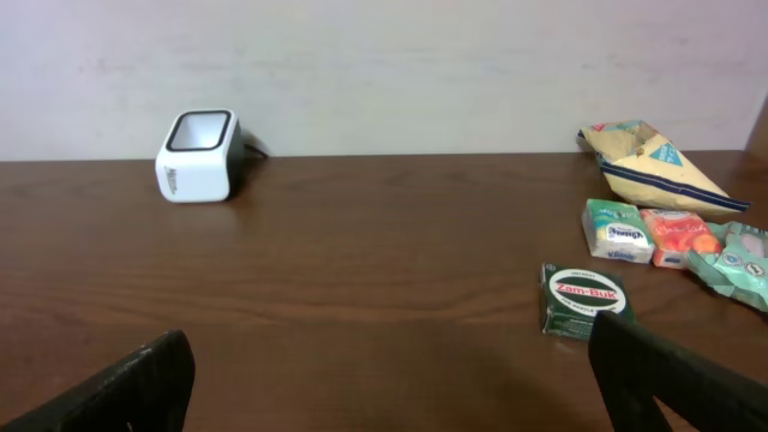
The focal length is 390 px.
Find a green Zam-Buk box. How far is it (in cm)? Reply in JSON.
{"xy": [581, 299], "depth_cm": 30.3}
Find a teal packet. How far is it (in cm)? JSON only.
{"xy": [732, 250], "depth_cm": 34.5}
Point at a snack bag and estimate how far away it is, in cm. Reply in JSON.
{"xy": [649, 162], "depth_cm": 40.7}
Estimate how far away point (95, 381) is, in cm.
6.7
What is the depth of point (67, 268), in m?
0.39
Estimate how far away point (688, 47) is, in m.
0.54
